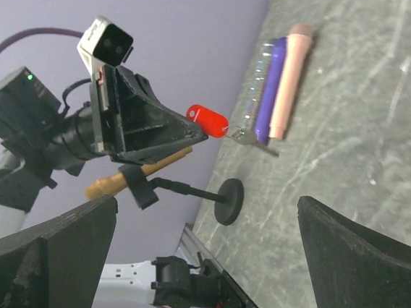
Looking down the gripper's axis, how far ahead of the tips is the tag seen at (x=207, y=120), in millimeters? That'd be 139 mm.
